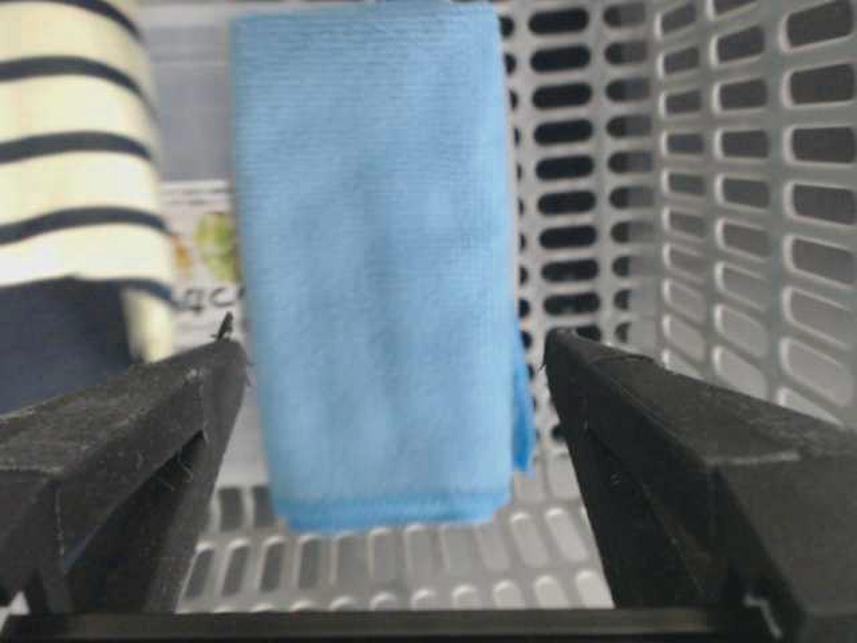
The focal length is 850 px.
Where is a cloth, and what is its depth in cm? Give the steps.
Pixel: (374, 255)
Edges: (243, 277), (514, 254)
Apparent span = sqrt((514 - 243)^2 + (277 - 254)^2) = 272 px
Physical span ≈ 7.4 cm
Depth = focal length * physical span / apparent span = 850 * 7.4 / 272 = 23.1 cm
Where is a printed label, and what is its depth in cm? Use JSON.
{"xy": [208, 255], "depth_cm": 24.8}
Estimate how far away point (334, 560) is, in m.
0.303
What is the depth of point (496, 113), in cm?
22.1
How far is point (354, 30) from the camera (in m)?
0.218
